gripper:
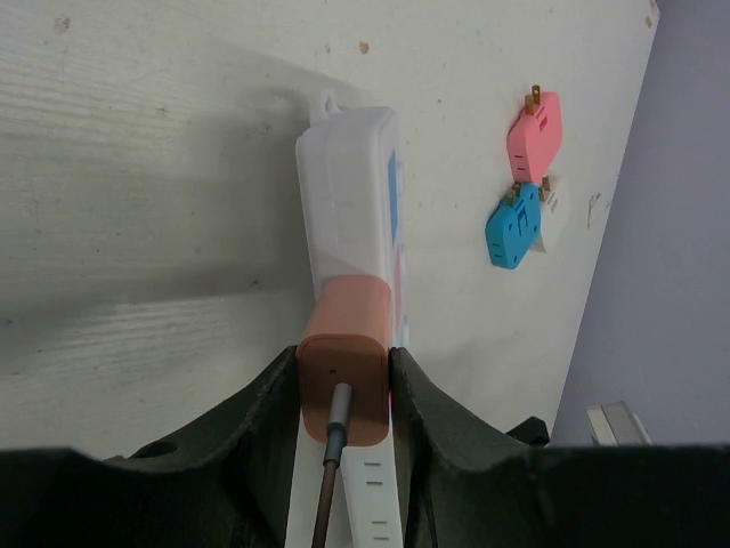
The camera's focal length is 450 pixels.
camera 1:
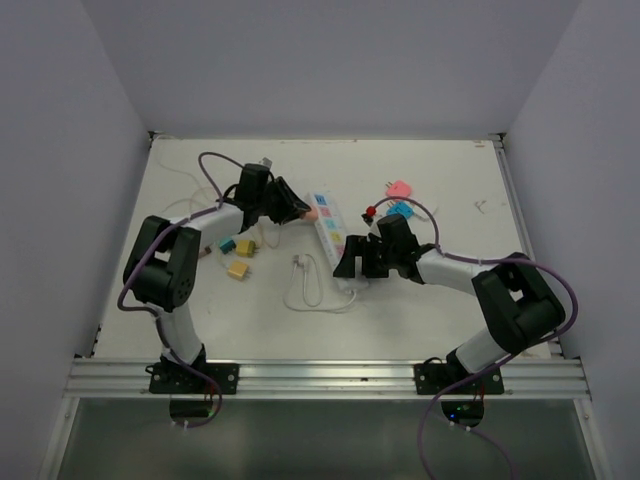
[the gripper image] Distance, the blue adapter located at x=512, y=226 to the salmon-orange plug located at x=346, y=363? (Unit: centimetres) It's about 26.8 cm.
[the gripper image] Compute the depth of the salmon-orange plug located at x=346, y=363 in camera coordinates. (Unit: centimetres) About 12.7 cm.
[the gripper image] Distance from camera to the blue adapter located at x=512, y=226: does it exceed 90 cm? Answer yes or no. No.
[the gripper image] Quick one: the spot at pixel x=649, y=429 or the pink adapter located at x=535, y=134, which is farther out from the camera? The spot at pixel x=649, y=429, by depth.
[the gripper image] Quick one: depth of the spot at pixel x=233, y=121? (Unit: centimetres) Maybe 17.5 cm.
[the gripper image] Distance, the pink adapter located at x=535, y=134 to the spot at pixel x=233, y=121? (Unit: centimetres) Estimated: 25.8 cm.
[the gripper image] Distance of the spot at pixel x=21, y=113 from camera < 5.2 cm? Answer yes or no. No.
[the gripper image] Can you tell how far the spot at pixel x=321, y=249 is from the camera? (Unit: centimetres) It's 16.4 cm away.
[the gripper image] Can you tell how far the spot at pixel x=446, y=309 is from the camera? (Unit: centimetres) 34.2 cm, roughly.
